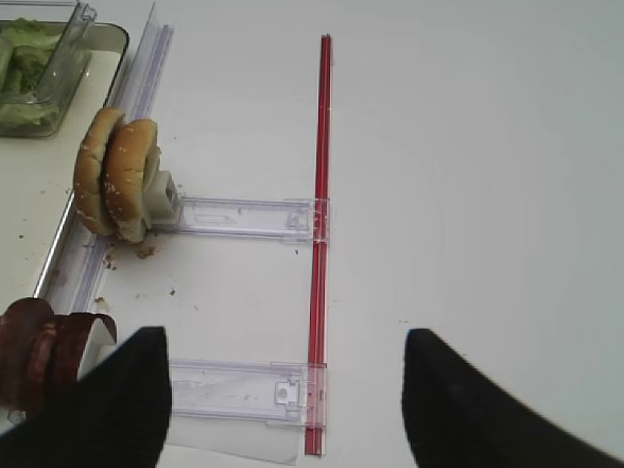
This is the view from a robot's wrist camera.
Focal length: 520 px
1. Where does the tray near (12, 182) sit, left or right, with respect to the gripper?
left
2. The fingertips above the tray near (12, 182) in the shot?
no
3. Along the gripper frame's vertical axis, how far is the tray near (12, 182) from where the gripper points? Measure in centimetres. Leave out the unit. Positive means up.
-4.8
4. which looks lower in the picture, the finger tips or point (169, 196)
the finger tips
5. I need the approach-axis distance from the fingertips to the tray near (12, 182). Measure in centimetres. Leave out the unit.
30.5
